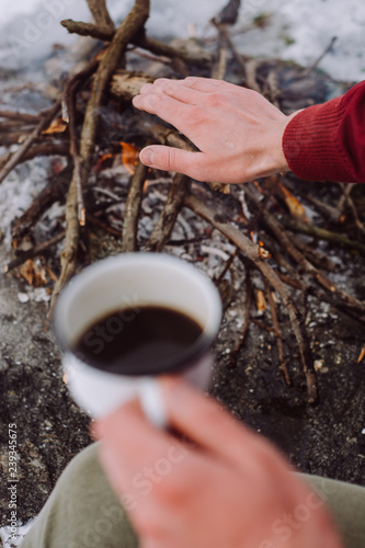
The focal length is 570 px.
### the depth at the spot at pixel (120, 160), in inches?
29.9 in.

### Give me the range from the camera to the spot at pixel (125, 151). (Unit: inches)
Maybe 29.1 in.

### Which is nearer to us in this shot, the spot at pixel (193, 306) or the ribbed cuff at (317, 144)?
The spot at pixel (193, 306) is closer to the camera.

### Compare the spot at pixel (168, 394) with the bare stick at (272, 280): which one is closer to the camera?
Should be the spot at pixel (168, 394).

